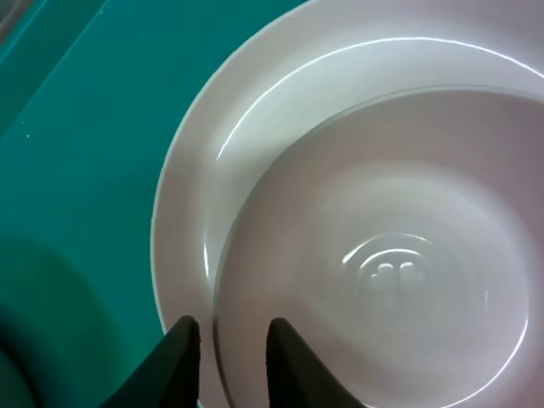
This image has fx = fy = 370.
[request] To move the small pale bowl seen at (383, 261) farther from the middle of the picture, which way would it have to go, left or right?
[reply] Right
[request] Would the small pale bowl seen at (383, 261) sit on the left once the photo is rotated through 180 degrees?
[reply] Yes
